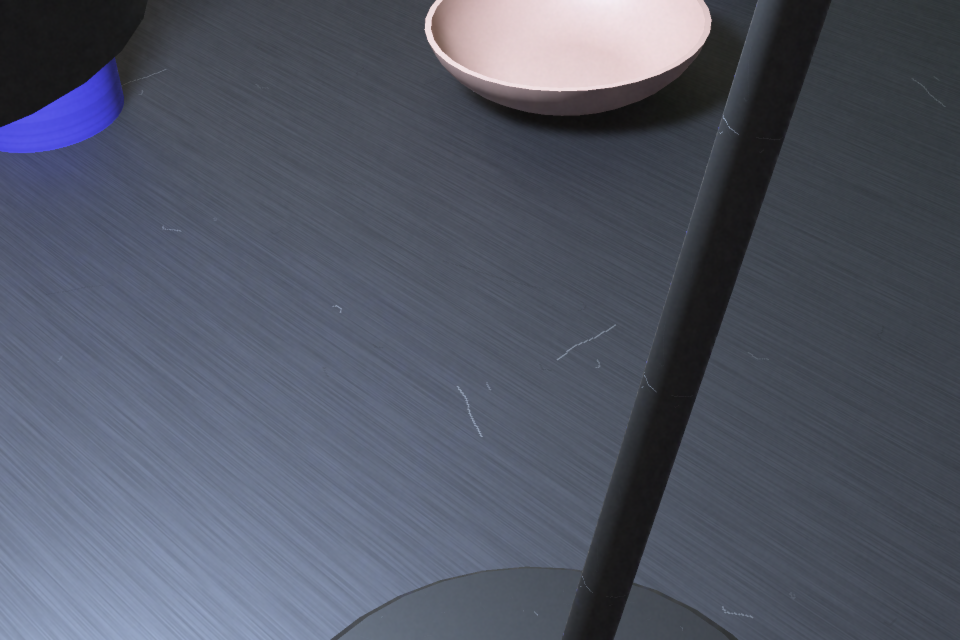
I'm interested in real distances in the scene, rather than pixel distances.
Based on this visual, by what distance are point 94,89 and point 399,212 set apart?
16.7 cm

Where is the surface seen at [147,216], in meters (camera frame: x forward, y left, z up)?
(0.622, 0.146, 0.045)

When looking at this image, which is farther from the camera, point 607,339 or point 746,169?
point 607,339

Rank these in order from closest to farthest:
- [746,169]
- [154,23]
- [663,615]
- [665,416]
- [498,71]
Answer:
[746,169]
[665,416]
[663,615]
[498,71]
[154,23]

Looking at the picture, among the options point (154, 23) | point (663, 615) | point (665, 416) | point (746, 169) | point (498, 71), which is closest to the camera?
point (746, 169)

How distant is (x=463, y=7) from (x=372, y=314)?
21.9cm

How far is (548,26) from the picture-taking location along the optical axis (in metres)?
0.728

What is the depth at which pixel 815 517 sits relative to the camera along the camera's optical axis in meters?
0.468

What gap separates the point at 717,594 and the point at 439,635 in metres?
0.092

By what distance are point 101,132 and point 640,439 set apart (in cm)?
45.2

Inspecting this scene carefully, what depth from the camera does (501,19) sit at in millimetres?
724

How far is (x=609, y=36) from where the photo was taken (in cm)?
72.1

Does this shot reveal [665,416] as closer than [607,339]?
Yes

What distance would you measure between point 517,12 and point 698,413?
0.297 meters

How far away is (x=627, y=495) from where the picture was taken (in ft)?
1.008

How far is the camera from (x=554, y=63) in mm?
704

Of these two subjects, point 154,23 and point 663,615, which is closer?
point 663,615

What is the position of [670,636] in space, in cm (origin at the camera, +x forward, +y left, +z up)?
(41.1, -5.5, -9.2)

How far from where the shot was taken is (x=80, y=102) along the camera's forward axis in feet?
2.176

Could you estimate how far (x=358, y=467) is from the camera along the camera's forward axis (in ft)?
1.626

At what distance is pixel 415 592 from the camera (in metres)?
0.428

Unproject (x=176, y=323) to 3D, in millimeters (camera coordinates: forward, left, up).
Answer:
(563, 120, -1)

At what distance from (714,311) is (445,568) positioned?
207mm
